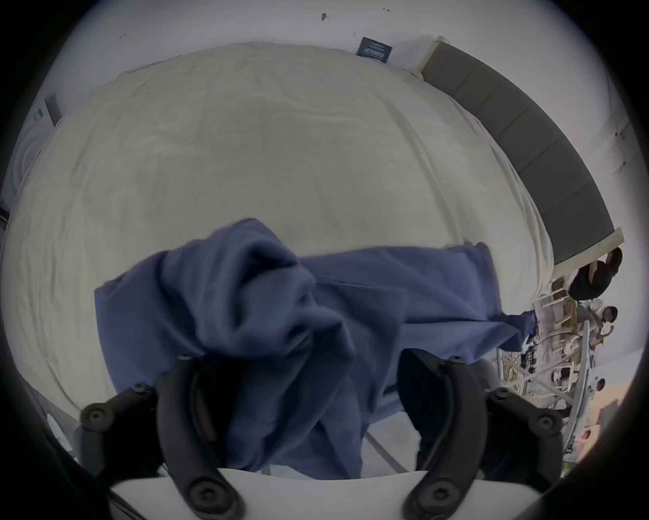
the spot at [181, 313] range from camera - 4.1 in
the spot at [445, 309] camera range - 6.6 in
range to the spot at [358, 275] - 6.2 in
